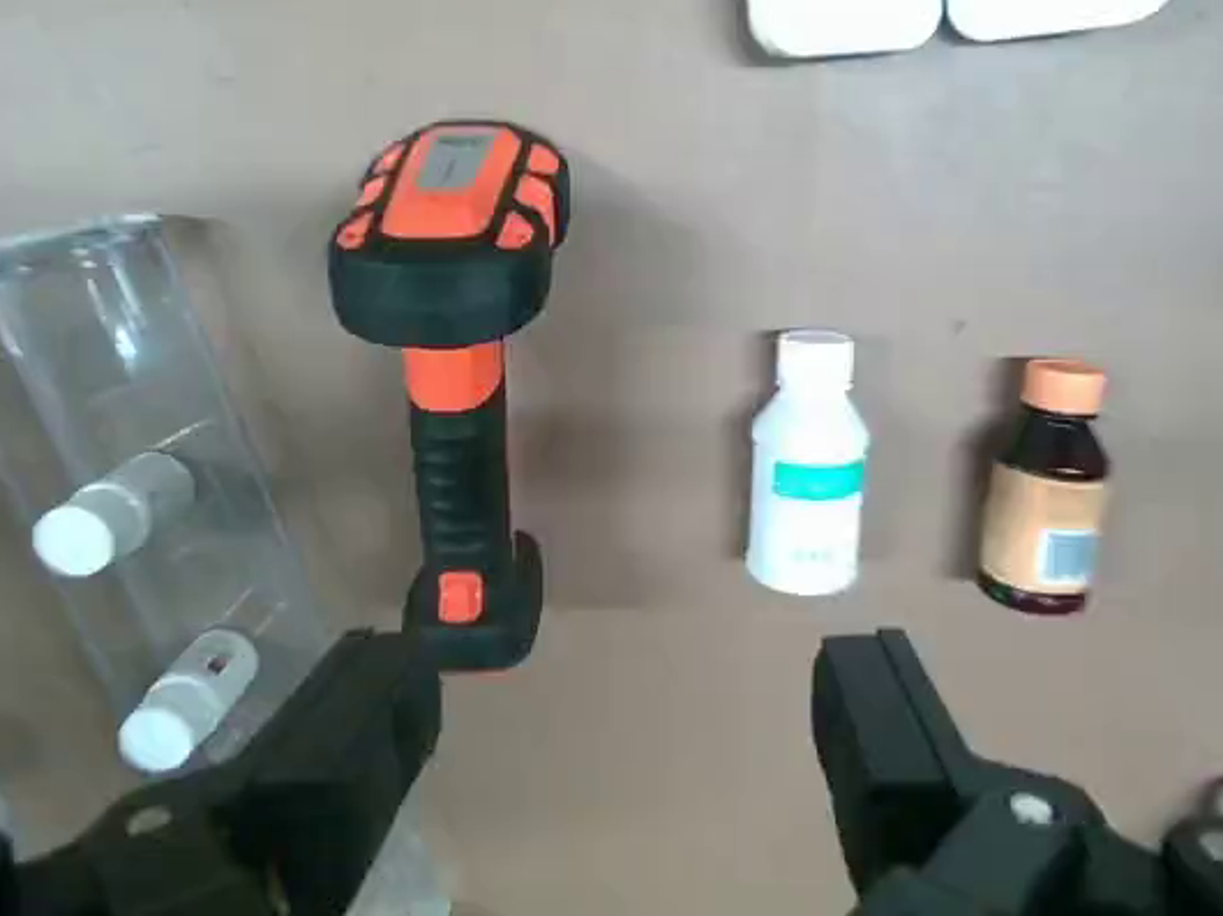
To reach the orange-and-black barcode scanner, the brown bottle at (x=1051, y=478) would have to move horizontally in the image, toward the left.
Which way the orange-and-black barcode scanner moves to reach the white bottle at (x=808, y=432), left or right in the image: right.
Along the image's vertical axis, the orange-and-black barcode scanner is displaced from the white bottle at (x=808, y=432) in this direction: up.
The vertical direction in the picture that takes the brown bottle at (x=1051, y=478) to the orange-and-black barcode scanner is up.
